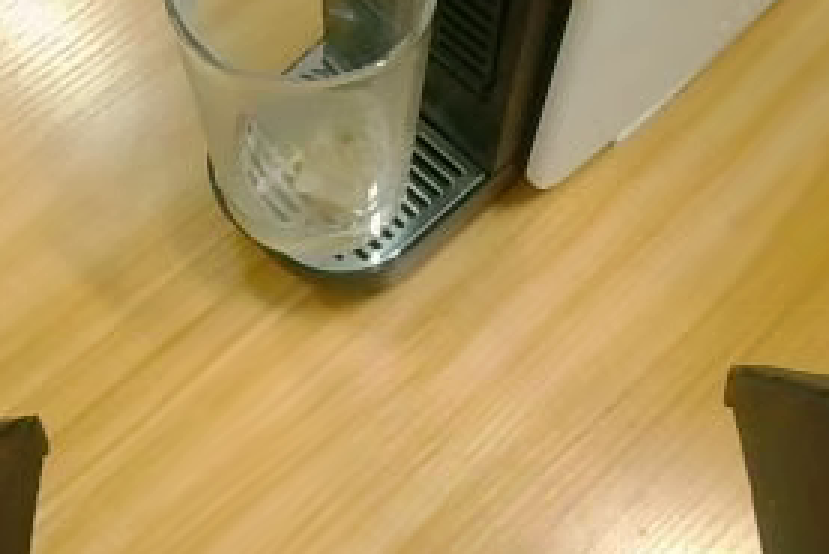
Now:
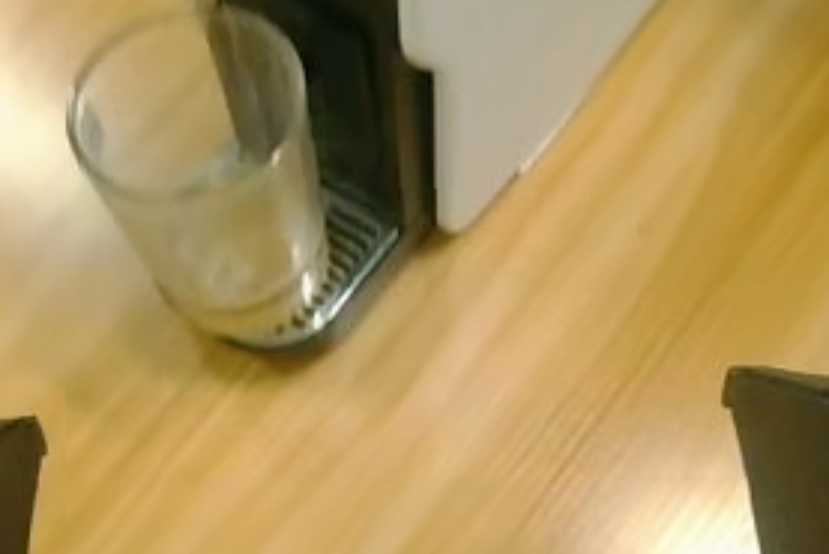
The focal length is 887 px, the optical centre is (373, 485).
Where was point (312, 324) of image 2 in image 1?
[373, 258]
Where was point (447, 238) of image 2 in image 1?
[532, 193]
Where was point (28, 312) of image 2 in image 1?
[59, 188]
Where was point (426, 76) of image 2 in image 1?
out of view
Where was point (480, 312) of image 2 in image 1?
[551, 281]
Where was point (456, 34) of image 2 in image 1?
out of view
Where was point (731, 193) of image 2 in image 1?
out of view
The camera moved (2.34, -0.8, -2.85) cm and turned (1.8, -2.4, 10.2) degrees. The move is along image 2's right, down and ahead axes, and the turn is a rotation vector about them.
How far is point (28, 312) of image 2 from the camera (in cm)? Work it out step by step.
In image 1: (59, 188)
Lens distortion: small
With the camera's turn undone = (59, 188) rotated by (-1.8, 2.4, -10.2) degrees = (59, 278)
Shift in y = 278 − 312 = -34 px
Pixels from centre = 278 − 485 = -207 px
Depth = (focal length × move down − pixels from centre × move ahead) ÷ shift = (887 × (-0.8) − (-207) × (-2.85)) ÷ (-34) = (-709.6 − 589.95) ÷ (-34) = -1299.55 ÷ (-34) = 38.2 cm
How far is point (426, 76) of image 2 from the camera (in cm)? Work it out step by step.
In image 1: out of view, so can't triangulate
Depth ≈ 28.1 cm
